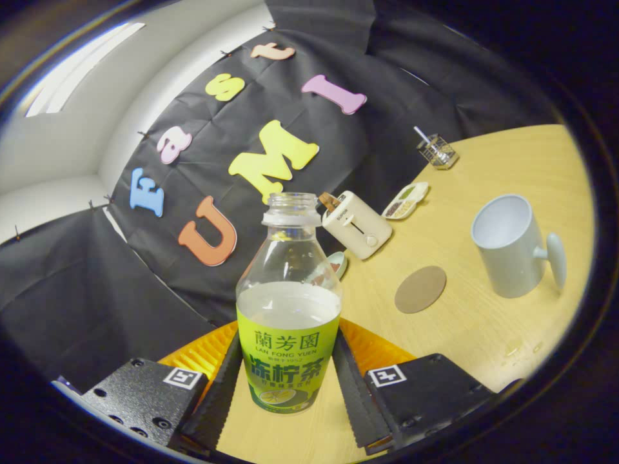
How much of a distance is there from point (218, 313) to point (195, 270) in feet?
0.987

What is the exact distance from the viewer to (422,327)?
0.239 metres

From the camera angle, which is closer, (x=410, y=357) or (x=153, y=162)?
(x=410, y=357)

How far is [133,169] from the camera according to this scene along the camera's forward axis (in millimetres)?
857

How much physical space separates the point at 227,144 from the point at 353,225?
71.9 cm

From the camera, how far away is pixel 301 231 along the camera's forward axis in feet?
0.356

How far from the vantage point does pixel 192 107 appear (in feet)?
2.549

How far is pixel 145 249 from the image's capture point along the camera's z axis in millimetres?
910

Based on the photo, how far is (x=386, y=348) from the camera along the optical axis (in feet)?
0.303

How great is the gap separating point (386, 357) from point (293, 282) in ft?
0.229

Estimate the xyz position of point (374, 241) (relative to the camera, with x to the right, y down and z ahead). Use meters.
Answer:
(0.174, 0.028, 0.537)

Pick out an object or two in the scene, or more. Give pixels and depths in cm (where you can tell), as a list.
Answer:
- uncapped bottle (288, 303): 9.7 cm
- cup (509, 248)

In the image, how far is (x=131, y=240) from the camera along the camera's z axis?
905 millimetres

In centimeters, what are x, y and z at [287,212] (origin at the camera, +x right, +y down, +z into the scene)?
(-1.1, -1.2, 10.7)

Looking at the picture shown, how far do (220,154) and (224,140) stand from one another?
0.082 metres

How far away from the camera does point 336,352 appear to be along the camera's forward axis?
0.108 m

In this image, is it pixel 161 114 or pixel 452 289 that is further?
pixel 161 114

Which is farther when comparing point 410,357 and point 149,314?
point 149,314
